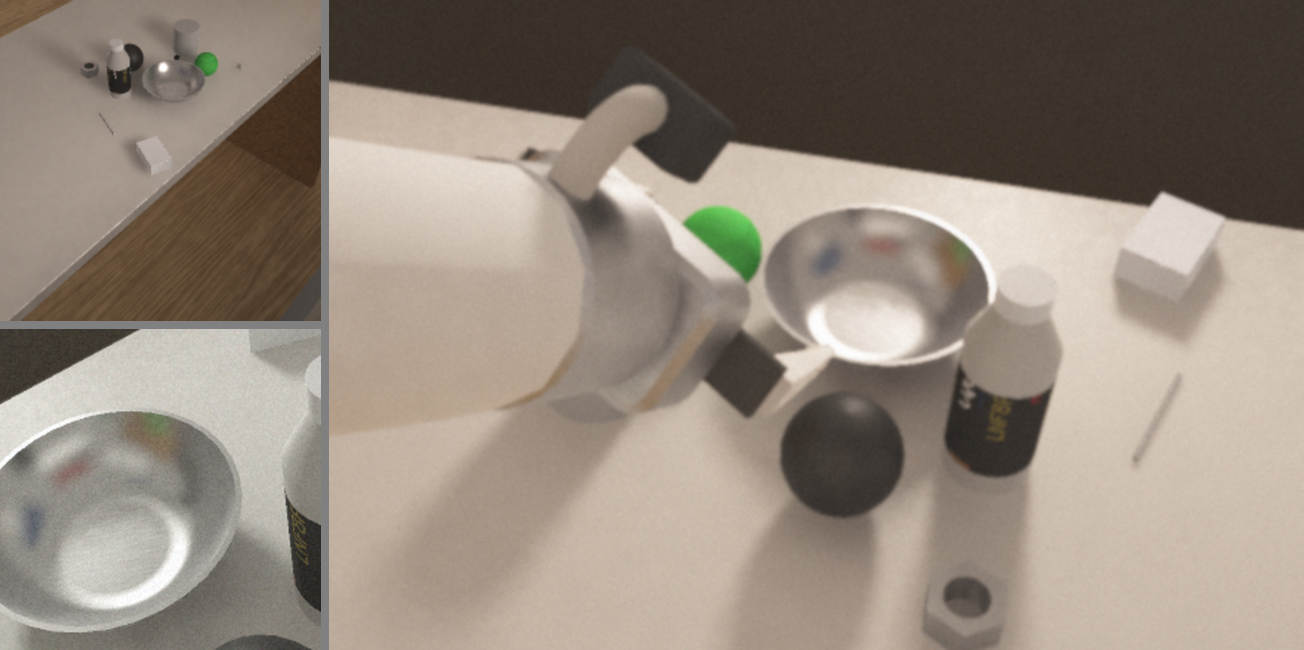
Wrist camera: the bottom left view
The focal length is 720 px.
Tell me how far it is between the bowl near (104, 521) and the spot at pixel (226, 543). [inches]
3.6 in
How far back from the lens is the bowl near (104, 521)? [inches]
15.9 in
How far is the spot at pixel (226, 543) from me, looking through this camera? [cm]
33.4 cm
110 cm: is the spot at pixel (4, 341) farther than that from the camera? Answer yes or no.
no
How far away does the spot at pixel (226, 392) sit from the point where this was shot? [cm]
45.9 cm
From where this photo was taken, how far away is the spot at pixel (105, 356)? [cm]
50.9 cm
